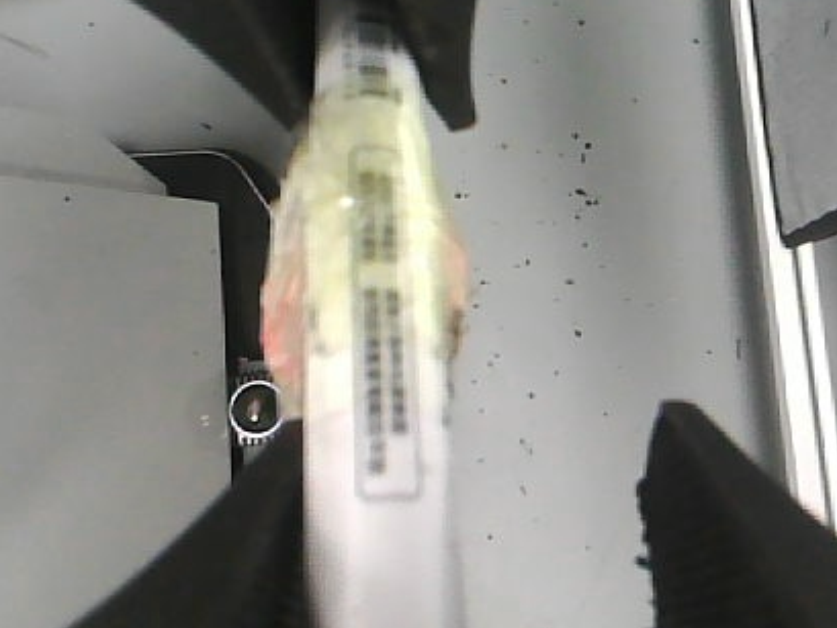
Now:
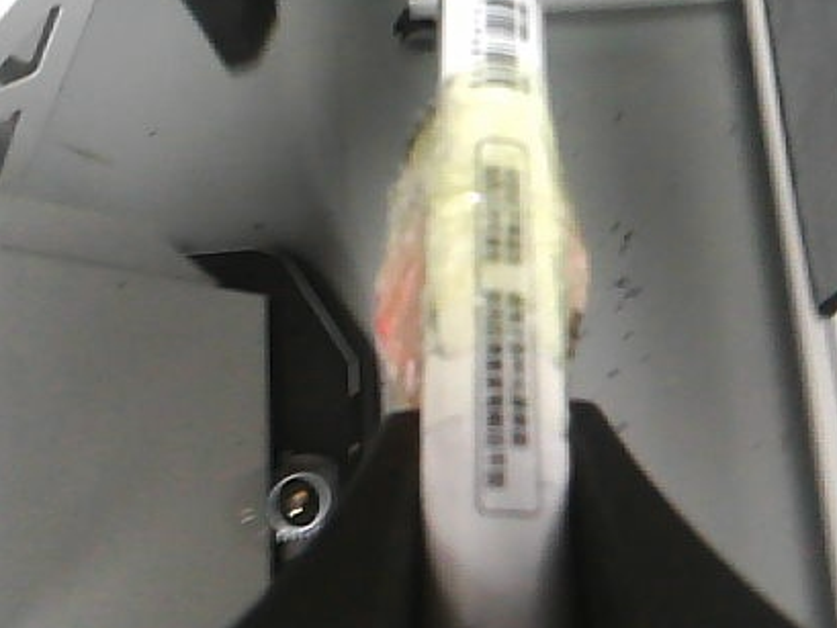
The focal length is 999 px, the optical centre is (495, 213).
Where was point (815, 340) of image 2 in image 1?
[778, 261]
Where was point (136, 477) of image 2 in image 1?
[89, 396]
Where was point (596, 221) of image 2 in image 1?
[556, 130]
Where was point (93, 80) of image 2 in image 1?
out of view
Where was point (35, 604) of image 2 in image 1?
out of view
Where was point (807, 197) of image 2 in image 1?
[779, 128]
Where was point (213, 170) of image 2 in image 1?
[160, 65]
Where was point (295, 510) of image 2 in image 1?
[252, 417]
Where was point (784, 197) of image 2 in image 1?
[755, 124]
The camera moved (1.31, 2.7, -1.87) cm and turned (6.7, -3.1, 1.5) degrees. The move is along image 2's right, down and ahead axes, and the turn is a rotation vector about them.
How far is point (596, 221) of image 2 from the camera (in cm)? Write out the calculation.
Match in image 1: (556, 130)
Lens distortion: small
Corrected for the turn = (556, 130) rotated by (-6.7, 3.1, -1.5) degrees = (610, 245)
Parallax in y = 245 - 221 = 24 px
Pixels from centre = 245 - 213 = 32 px
Depth = (focal length * move down - pixels from centre * move ahead) / parallax = (999 * 2.7 - 32 * (-1.87)) / 24 = (2697.3 - (-59.84)) / 24 = 2757.14 / 24 = 114.9 cm
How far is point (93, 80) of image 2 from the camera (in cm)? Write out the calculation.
Match in image 1: out of view, so can't triangulate
Depth by eye ≈ 119.0 cm
